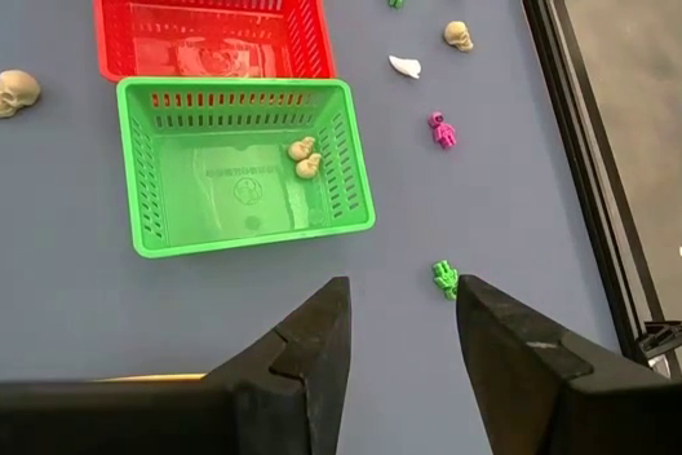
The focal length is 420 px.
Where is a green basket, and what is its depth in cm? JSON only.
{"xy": [220, 195], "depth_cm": 31.5}
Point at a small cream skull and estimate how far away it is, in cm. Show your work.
Location: (17, 89)
Edge pixels: (2, 117), (24, 73)
Span in pixels = sqrt((24 - 2)^2 + (117 - 73)^2) = 49 px
True span ≈ 3.2 cm
Depth = focal length * true span / span in pixels = 420 * 3.2 / 49 = 27.4 cm
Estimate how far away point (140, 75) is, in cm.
31.4
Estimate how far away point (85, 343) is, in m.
0.27
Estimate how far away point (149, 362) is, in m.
0.28
